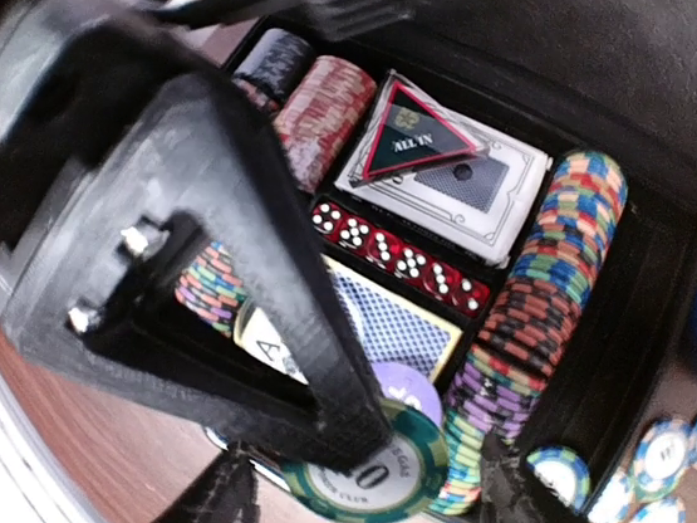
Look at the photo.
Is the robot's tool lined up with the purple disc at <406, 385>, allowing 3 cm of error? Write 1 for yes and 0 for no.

0

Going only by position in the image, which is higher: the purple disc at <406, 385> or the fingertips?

The purple disc at <406, 385> is higher in the image.

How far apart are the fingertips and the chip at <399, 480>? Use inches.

0.4 in.

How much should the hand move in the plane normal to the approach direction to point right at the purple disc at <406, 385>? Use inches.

Move 0.7 in to the right and 1.6 in down.

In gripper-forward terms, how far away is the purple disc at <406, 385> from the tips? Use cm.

6.9 cm ahead.

